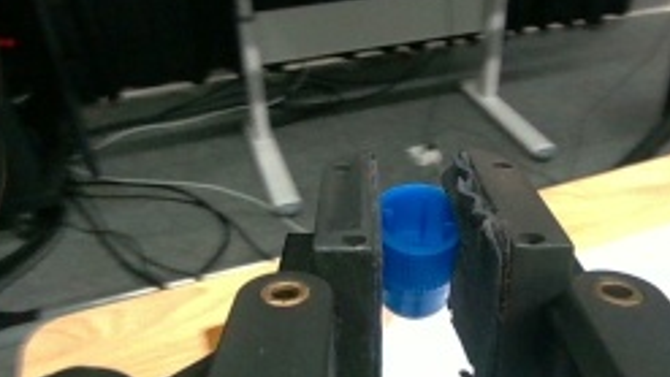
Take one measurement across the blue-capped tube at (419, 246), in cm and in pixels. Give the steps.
Physical size ≈ 2.3 cm
Edge pixels: (417, 182), (422, 318)
Size in the image = √((422 − 417)² + (318 − 182)²) = 136 px
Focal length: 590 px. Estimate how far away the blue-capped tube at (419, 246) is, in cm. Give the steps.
Distance from the camera = focal length × physical size / size in the image = 590 × 2.3 / 136 = 10.0 cm
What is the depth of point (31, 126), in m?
1.38
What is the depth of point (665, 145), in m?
1.54
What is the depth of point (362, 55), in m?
2.26
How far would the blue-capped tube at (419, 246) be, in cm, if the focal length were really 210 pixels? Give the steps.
Distance from the camera = focal length × physical size / size in the image = 210 × 2.3 / 136 = 3.6 cm
